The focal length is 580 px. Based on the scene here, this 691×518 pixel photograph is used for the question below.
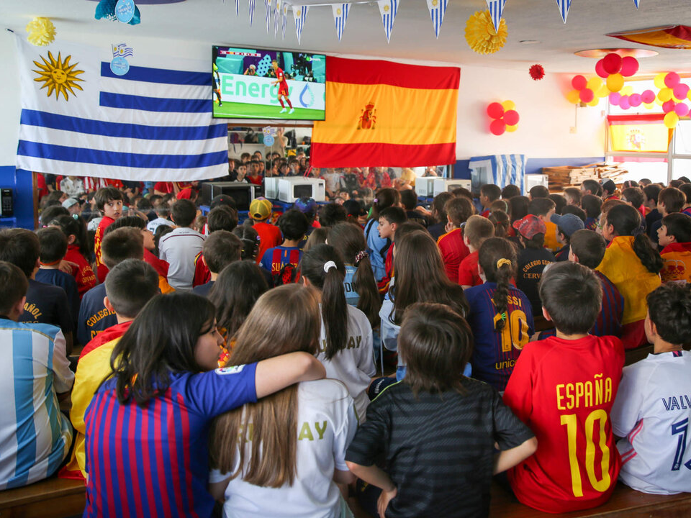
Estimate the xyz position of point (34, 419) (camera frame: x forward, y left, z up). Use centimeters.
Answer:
(207, 110, -57)

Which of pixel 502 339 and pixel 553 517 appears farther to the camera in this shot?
pixel 502 339

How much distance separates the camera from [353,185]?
368 inches

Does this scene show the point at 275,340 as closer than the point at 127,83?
Yes

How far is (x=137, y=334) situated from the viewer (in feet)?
5.27

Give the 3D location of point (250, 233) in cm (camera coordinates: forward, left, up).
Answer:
(430, 70, 19)

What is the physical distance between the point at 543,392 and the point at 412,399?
49cm

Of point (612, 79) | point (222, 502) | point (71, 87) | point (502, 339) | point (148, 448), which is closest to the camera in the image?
point (148, 448)

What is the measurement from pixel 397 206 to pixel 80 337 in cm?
278

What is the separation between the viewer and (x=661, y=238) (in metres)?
3.87

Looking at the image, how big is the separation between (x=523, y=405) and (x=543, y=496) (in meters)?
0.37

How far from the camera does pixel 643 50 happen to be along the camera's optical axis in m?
8.33

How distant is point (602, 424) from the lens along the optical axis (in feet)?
6.47

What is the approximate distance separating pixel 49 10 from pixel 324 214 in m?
3.43

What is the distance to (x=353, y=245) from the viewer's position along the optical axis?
132 inches

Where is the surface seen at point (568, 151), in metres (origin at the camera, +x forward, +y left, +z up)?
(11.55, -4.44, 2.14)

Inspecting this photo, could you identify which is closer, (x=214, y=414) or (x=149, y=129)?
(x=214, y=414)

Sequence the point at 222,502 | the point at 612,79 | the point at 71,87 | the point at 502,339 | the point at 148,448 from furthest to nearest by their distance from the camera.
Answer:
the point at 612,79 → the point at 71,87 → the point at 502,339 → the point at 222,502 → the point at 148,448

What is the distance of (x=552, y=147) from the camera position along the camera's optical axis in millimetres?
11232

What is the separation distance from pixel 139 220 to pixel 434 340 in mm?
3156

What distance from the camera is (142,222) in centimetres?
432

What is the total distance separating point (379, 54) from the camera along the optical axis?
8.57m

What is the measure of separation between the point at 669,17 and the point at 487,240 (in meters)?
4.62
